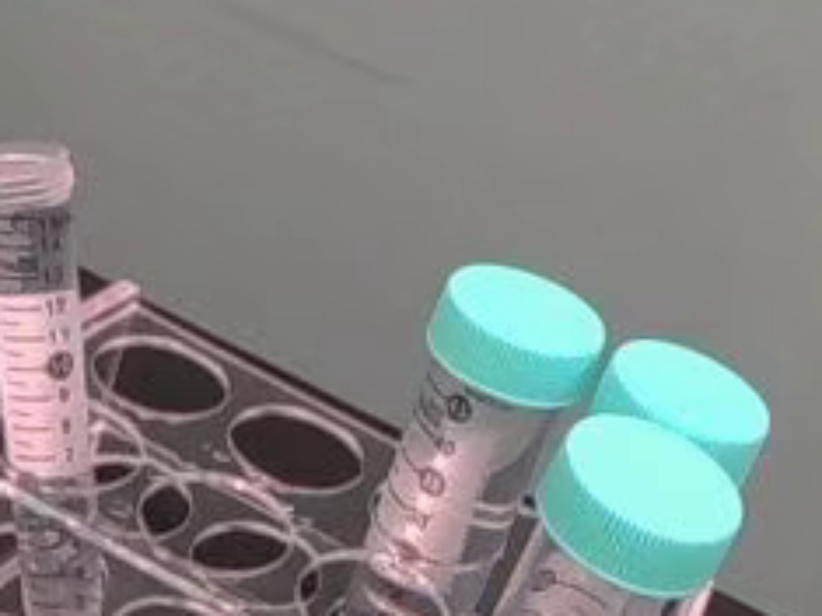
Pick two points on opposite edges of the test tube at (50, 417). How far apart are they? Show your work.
Actual span ≈ 1.6 cm
Edge pixels: (2, 423), (89, 413)
Span in the image = sqrt((89 - 2)^2 + (423 - 413)^2) = 88 px
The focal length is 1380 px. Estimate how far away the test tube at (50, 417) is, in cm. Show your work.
Depth = focal length * actual span / span in the image = 1380 * 1.6 / 88 = 25.1 cm
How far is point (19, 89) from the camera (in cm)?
88.1
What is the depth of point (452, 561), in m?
0.29
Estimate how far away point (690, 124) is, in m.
0.77
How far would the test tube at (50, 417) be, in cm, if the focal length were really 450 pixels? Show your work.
Depth = focal length * actual span / span in the image = 450 * 1.6 / 88 = 8.2 cm
